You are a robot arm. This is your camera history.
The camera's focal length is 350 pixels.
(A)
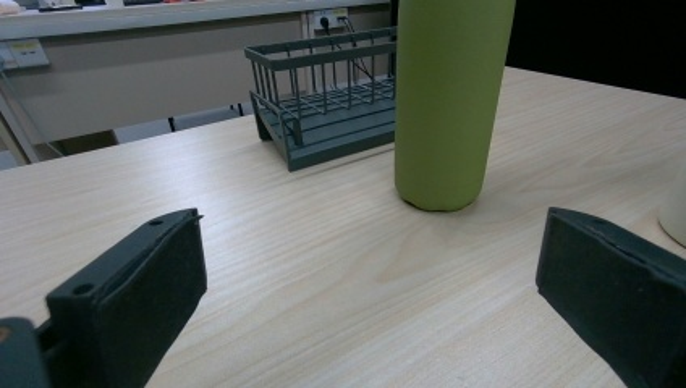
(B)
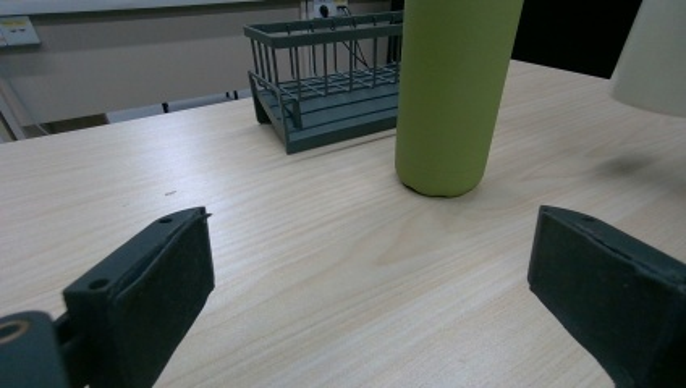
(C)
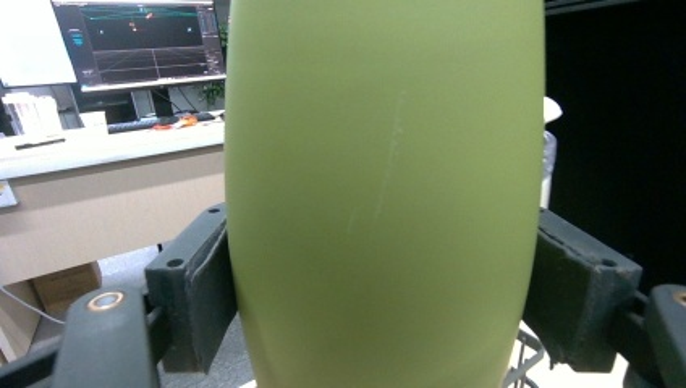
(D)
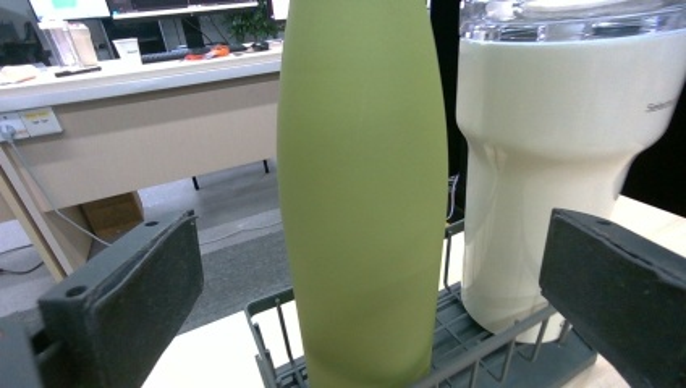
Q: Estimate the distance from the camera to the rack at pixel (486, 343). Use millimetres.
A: 176
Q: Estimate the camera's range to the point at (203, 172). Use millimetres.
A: 1414
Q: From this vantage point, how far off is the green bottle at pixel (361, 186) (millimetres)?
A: 108
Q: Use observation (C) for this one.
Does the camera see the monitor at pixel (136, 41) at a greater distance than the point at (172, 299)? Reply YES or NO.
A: YES
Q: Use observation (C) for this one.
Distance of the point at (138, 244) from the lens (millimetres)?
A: 1335
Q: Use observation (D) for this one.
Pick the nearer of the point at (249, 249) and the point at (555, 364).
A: point at (555, 364)
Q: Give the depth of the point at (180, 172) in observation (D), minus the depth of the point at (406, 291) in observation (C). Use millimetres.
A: 1310
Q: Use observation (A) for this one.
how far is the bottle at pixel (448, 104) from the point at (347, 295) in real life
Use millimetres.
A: 134
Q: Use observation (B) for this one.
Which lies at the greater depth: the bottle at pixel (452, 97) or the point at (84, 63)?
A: point at (84, 63)
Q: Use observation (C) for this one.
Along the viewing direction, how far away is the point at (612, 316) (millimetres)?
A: 70
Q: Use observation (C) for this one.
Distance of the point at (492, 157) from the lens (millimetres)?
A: 57
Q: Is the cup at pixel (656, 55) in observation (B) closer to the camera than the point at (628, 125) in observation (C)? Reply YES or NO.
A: YES
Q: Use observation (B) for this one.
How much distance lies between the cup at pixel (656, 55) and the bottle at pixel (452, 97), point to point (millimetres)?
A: 138
